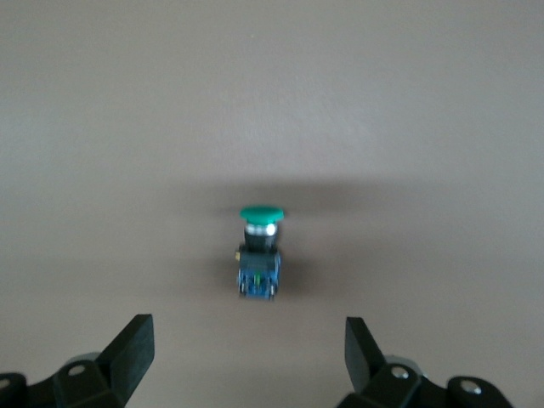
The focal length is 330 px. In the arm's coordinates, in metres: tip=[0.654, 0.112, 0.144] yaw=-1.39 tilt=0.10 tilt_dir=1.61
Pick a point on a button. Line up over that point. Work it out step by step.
Button: pixel (258, 250)
Going straight down, the gripper lands at: (274, 260)
Error right in the image ≈ -0.014 m
Error up in the image ≈ 0.009 m
Image right, in the arm's axes = (cos(yaw), sin(yaw)) = (cos(-1.39), sin(-1.39)) = (0.180, -0.984)
Image up, in the arm's axes = (-sin(yaw), cos(yaw)) = (0.984, 0.180)
Move = error right × image right + error up × image up = -0.014 × (0.180, -0.984) + 0.009 × (0.984, 0.180) = (0.006, 0.015) m
Goal = tip + move = (0.654, 0.112) + (0.006, 0.015) = (0.660, 0.127) m
Length of the move = √(0.006² + 0.015²) = 0.016 m
Lined up to begin with (within 0.02 m)? 0.016 < 0.02, so yes
